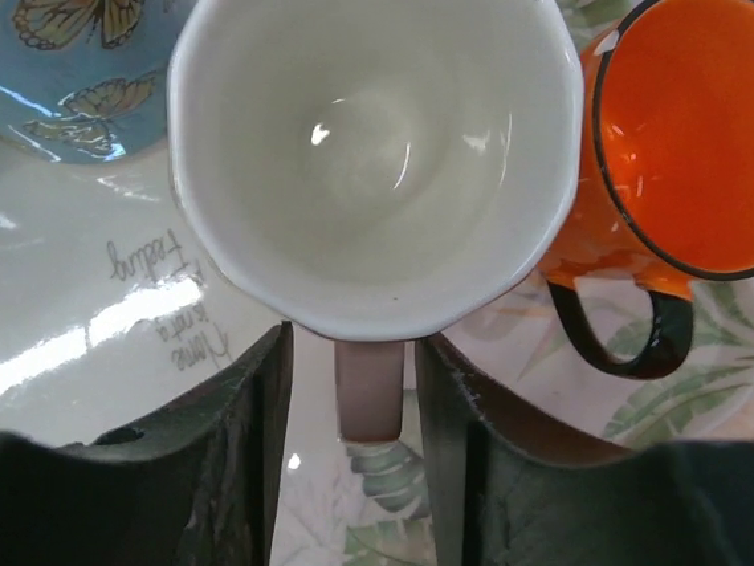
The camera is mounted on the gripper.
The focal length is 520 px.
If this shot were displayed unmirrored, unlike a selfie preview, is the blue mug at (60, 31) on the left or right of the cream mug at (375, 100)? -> left
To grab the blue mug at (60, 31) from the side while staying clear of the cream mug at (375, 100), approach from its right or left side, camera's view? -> left
